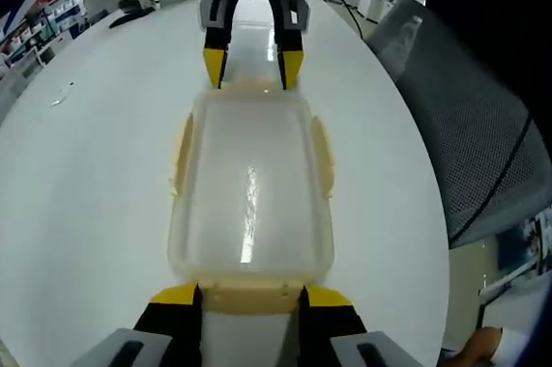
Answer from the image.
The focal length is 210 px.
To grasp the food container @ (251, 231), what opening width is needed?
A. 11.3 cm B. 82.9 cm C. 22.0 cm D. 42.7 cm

A.

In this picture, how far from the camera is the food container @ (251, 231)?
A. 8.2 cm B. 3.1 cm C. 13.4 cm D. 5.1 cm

C.

